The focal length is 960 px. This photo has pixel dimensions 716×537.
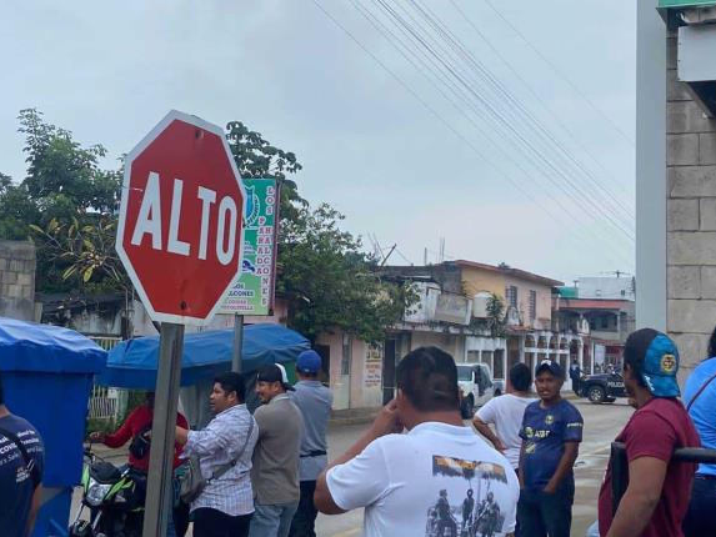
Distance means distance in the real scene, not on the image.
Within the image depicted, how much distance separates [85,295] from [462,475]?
1940 cm

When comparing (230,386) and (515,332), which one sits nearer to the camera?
(230,386)

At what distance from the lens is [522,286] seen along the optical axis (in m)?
49.2

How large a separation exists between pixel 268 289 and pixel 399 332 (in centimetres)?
2755

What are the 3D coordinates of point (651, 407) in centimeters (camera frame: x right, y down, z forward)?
(109, 52, 356)

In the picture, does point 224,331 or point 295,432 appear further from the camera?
point 224,331

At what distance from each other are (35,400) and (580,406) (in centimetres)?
3297

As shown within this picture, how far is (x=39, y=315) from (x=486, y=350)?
28498 mm

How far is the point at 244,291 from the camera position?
726cm

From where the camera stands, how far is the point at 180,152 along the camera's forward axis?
10.7 ft

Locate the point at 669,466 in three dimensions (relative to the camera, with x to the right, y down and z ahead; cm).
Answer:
(113, 72, 349)

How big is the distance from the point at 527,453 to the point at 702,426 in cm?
315

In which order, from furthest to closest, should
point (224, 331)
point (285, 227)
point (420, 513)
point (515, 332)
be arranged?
1. point (515, 332)
2. point (285, 227)
3. point (224, 331)
4. point (420, 513)

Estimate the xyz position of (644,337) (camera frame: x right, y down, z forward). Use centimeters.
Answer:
(110, 27, 371)

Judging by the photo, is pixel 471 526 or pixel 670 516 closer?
pixel 471 526

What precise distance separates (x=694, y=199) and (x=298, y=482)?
3.55m

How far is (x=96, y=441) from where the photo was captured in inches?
341

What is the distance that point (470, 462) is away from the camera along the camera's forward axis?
3.00m

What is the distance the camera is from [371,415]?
30001mm

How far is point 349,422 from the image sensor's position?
2737 cm

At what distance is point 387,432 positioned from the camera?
3.35 meters

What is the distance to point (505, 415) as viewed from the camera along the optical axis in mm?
7842

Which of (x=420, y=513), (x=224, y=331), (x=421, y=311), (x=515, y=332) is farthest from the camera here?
(x=515, y=332)
